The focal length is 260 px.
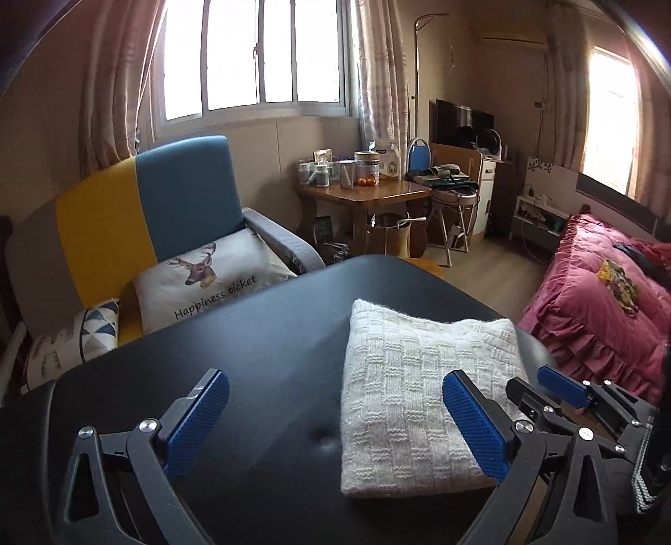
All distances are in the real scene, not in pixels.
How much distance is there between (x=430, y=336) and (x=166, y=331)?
46.0 centimetres

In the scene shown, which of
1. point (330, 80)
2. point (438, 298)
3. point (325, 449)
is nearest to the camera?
point (325, 449)

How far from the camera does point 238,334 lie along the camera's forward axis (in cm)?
41.7

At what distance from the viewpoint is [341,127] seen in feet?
4.231

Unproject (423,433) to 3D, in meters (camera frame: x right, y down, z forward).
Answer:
(0.084, 0.133, 0.210)

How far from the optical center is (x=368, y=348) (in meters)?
0.304

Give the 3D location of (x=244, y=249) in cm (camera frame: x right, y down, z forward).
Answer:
(-29.8, -14.7, 80.9)

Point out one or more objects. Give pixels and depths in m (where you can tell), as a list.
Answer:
- wooden side table (364,197): 1.007 m
- black table (260,352): 0.385 m
- blue-and-yellow armchair (167,210): 0.750 m
- deer cushion (209,281): 0.716 m
- pink ruffled bed (599,310)

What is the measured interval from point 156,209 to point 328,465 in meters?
0.926

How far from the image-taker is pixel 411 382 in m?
0.257

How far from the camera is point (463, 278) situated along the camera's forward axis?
1.507 metres

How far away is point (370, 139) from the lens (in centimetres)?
128.8

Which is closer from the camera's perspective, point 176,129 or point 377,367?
point 377,367

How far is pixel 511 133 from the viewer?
5.422 ft

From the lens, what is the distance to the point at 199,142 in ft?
2.485

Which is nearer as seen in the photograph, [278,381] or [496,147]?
[278,381]

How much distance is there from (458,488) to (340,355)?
0.252 m

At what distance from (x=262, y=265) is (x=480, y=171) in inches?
65.70
